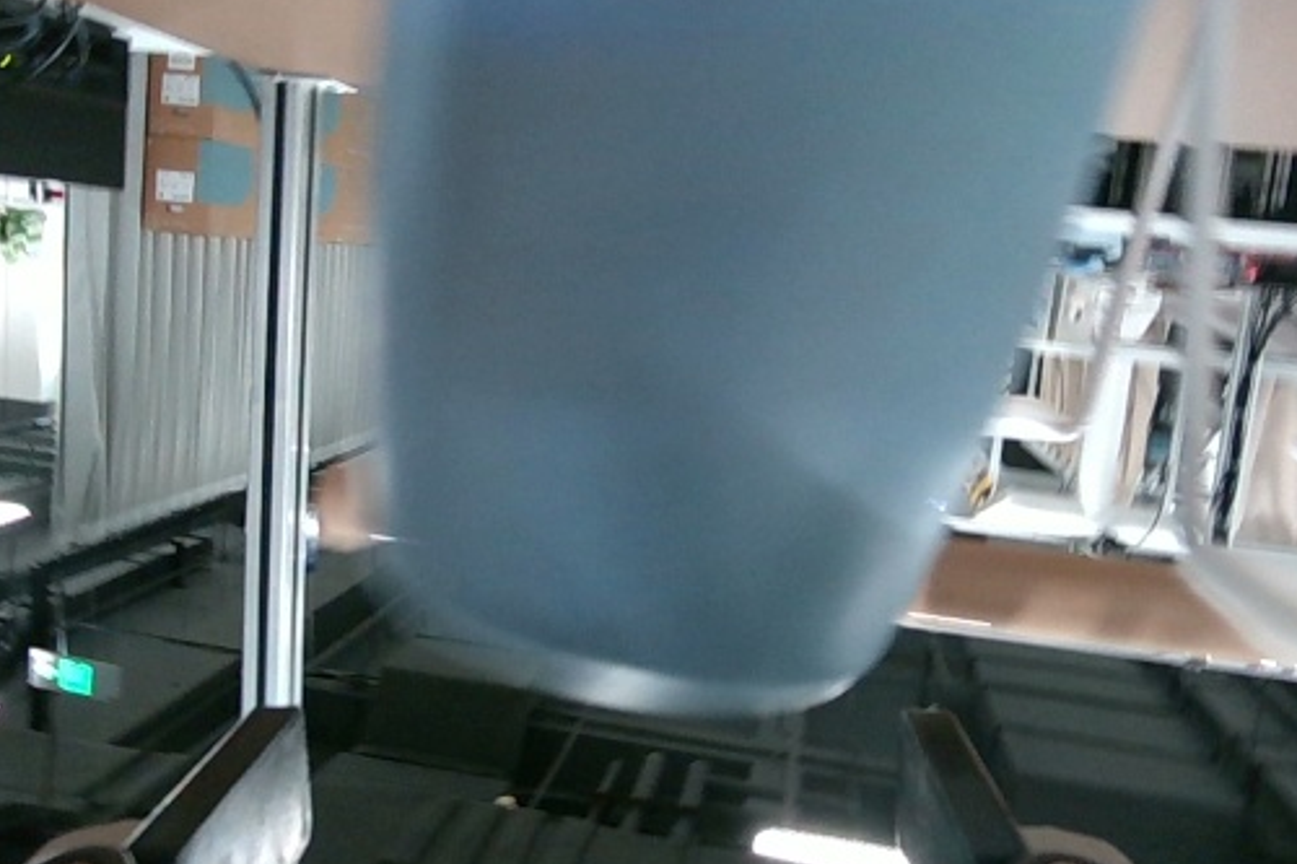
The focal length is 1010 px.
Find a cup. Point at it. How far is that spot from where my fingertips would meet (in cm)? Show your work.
Where the fingertips would meet: at (603, 770), depth ≈ 16.4 cm
Cup: at (735, 224), depth ≈ 15.5 cm
Ahead = object depth - fingertip depth = 15.5 - 16.4 = -0.9 cm
Right of the fingertips ≈ 2.1 cm
Down from the fingertips ≈ -8.8 cm
Distance = √(ahead² + right² + down²) = √((-0.9)² + 2.1² + (-8.8)²) = 9.1 cm
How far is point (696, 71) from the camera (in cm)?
15.2
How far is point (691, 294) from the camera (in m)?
0.16
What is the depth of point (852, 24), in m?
0.15
